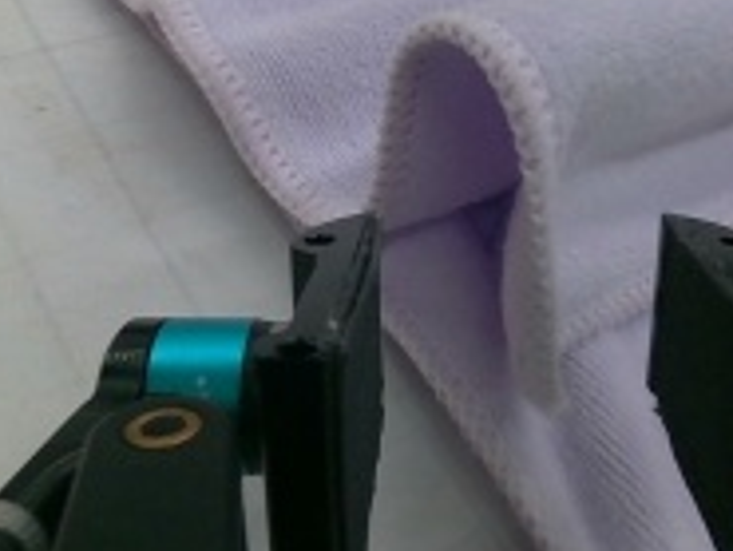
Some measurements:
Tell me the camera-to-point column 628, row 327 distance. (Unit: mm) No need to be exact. Roughly 137 millimetres from the viewpoint.
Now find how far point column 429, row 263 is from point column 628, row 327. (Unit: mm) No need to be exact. roughly 34 millimetres
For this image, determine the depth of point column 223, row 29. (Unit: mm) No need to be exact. Its depth is about 164 millimetres.
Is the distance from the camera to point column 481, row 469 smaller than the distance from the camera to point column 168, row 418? no
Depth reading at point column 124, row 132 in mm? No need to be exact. About 161 millimetres from the camera.
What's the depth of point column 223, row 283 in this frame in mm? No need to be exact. That's 144 millimetres.
